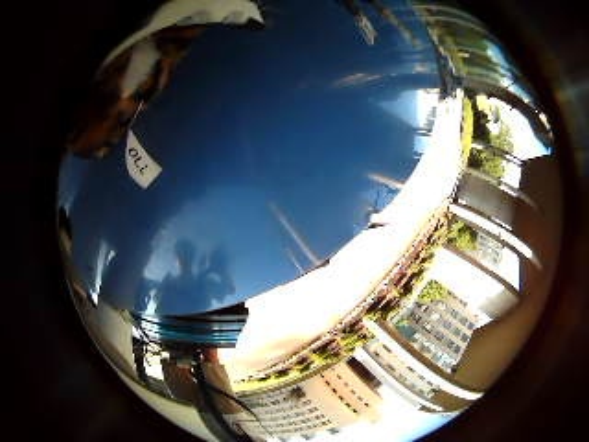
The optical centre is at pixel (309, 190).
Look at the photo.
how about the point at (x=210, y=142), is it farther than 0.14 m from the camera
no
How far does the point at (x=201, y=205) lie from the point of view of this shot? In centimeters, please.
It's about 7.3 cm away.
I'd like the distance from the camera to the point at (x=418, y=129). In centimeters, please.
The point at (x=418, y=129) sits about 17.6 cm away.
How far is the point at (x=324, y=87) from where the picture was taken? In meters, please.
About 0.082 m.
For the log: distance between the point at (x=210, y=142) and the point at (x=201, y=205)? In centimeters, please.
I'd say 3.8 cm.
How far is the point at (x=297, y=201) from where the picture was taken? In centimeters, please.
Its depth is about 10.8 cm.
